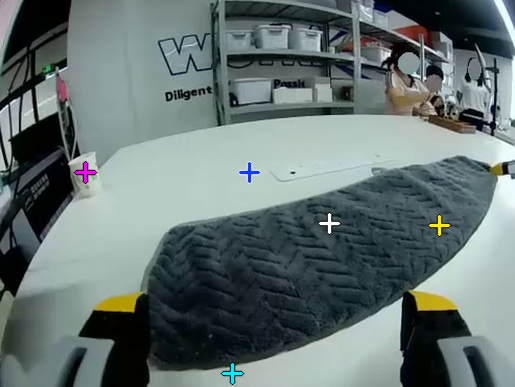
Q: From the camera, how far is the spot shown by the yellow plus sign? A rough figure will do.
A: Around 20 cm
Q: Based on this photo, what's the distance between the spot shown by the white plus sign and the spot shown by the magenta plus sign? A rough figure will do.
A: Around 47 cm
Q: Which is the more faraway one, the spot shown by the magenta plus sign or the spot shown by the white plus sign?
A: The spot shown by the magenta plus sign
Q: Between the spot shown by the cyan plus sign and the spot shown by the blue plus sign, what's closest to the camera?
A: The spot shown by the cyan plus sign
